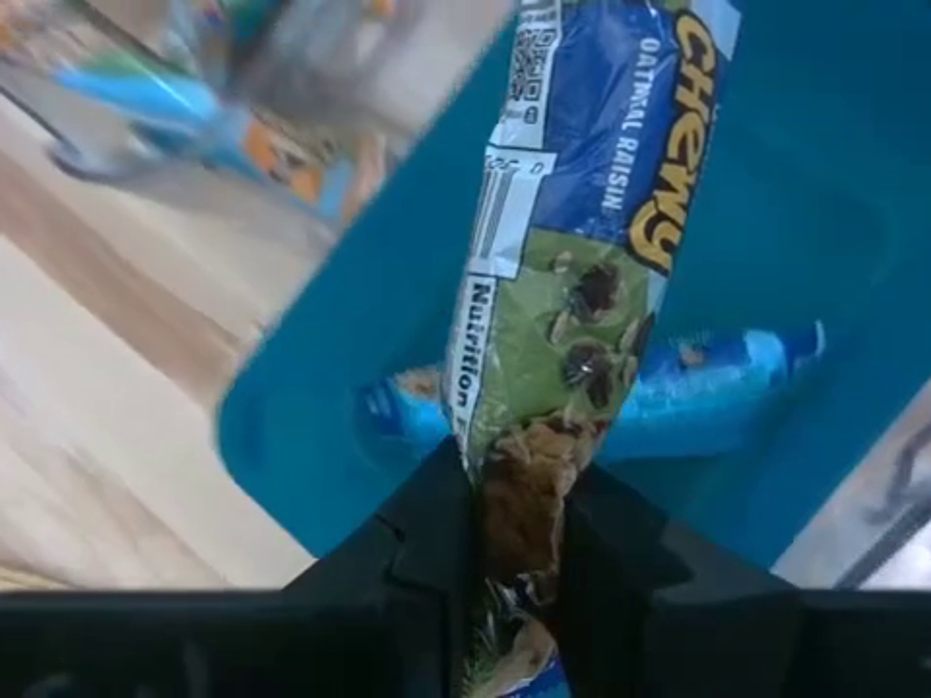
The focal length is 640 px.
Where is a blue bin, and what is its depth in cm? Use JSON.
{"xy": [873, 220], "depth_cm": 18.8}
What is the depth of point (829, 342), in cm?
18.8
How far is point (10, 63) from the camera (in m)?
0.192
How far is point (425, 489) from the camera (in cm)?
8.3
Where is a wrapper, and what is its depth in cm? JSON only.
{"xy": [598, 148], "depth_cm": 8.1}
